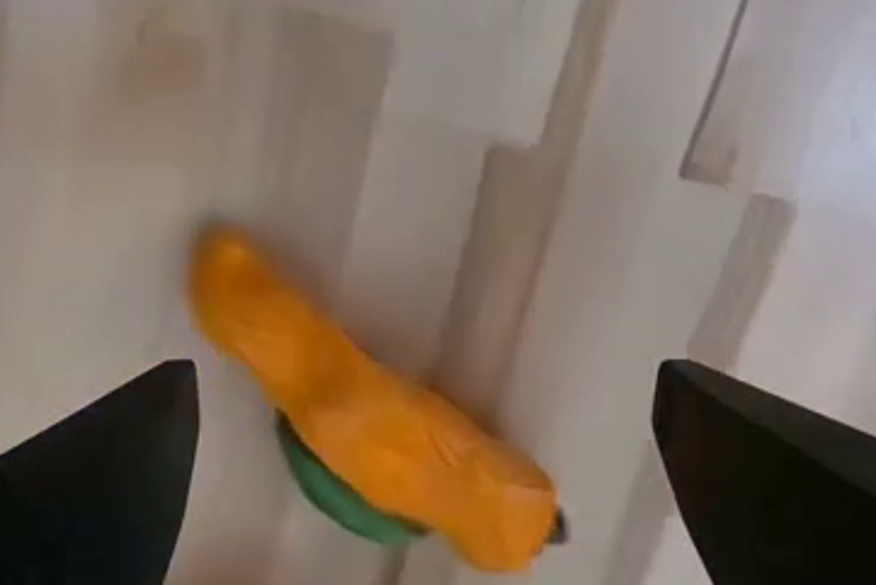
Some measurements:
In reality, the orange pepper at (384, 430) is 0.027 metres wide.
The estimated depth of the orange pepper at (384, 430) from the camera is 0.193 metres.
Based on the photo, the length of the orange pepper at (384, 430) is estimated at 0.117 metres.
